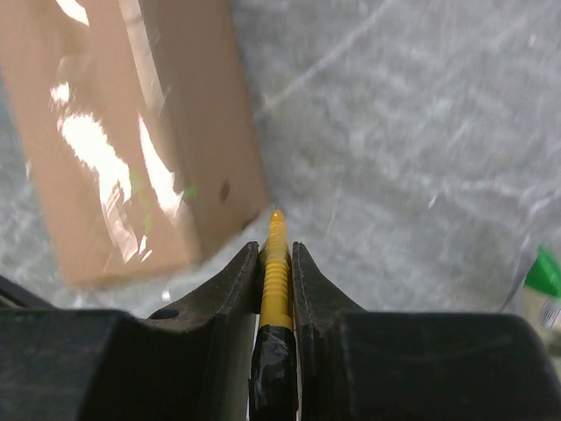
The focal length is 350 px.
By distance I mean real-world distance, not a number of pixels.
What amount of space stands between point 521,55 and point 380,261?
0.210m

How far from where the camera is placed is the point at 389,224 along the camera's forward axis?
0.310 metres

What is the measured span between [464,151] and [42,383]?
32.6 cm

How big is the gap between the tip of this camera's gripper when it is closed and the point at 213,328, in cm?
8.5

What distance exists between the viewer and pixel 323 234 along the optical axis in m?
0.316

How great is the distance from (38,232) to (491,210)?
42.8 cm

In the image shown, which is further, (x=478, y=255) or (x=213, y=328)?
(x=478, y=255)

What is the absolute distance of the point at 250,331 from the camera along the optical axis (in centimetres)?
10.3

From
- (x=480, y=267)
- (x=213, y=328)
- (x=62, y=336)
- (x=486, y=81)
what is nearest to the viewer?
(x=62, y=336)

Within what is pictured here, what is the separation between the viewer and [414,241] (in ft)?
1.019

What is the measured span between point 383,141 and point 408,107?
0.036 meters

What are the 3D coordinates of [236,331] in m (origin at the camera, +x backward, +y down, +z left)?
(-0.079, 0.028, 0.012)

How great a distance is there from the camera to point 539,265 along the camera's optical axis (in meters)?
0.250

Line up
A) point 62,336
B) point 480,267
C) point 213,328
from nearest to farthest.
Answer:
1. point 62,336
2. point 213,328
3. point 480,267

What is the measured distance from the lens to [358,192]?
1.011 ft

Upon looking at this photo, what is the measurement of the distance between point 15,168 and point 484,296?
0.458 m

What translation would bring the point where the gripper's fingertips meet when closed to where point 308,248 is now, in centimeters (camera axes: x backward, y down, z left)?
(-16.9, 1.8, -2.5)

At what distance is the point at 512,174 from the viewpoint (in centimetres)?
29.7

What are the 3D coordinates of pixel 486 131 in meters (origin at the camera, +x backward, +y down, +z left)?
(-0.294, -0.066, -0.171)

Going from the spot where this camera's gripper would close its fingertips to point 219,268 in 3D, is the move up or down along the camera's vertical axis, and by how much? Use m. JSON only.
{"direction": "down", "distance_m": 0.039}

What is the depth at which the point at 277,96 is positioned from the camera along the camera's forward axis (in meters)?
0.302

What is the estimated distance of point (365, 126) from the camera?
0.300 metres

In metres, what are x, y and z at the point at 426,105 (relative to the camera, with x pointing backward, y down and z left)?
(-0.294, -0.088, -0.120)

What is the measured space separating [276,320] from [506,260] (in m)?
0.293

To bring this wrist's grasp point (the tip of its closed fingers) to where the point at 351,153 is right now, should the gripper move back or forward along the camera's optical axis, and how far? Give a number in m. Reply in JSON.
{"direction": "forward", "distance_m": 0.155}

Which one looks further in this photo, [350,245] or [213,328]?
[350,245]

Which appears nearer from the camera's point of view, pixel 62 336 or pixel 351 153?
pixel 62 336
